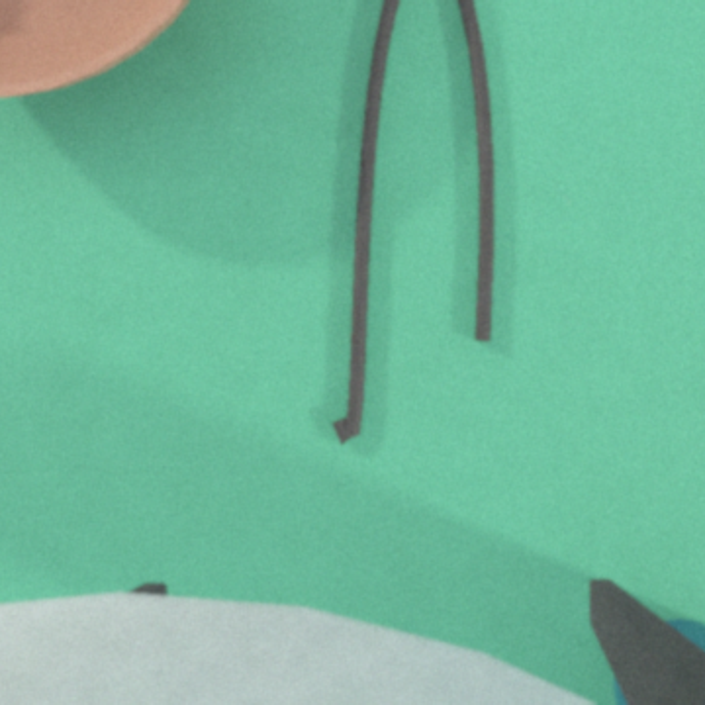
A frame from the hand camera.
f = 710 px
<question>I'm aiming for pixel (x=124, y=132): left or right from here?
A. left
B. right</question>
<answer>A</answer>
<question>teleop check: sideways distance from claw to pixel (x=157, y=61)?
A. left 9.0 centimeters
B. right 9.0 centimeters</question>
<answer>A</answer>
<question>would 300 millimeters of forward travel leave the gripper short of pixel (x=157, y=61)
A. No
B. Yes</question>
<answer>A</answer>
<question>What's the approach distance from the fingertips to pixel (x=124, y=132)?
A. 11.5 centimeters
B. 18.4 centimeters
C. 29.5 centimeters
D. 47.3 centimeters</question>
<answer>A</answer>
